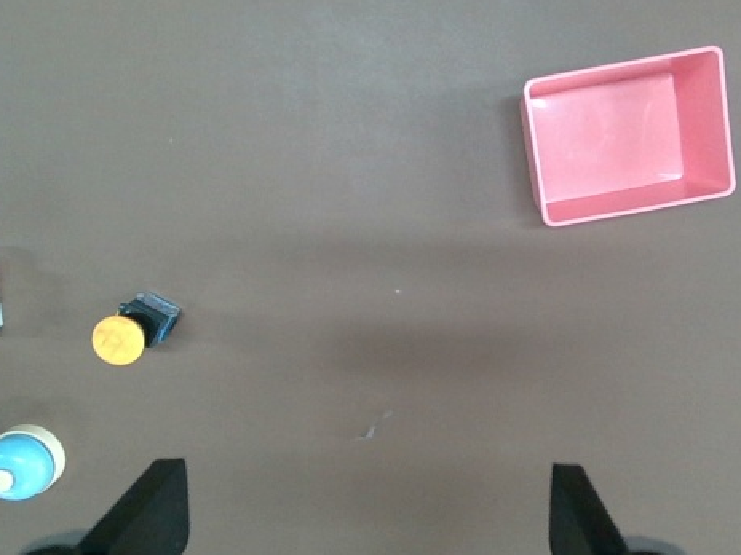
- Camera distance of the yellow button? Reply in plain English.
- The distance from the camera to the yellow button is 46.8 cm.
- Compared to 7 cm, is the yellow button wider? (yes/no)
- No
